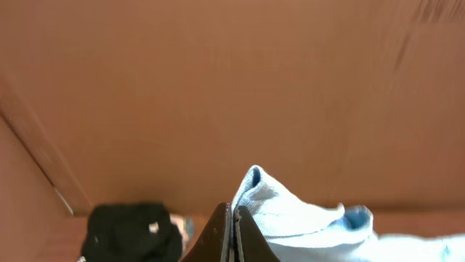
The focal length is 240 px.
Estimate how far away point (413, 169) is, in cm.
74.6
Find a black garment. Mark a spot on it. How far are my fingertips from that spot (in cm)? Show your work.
Where the fingertips would meet: pixel (231, 215), depth ≈ 9.5 cm
Black garment: pixel (120, 241), depth ≈ 59.5 cm
Forward = object depth - fingertip depth = 59.5 - 9.5 = 50.0 cm
Right of the fingertips ≈ -28.7 cm
Down from the fingertips ≈ 24.5 cm
Total distance = √(forward² + right² + down²) = √(50.0² + (-28.7)² + 24.5²) = 62.6 cm
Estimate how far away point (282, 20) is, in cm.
45.8
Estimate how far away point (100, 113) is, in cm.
56.4
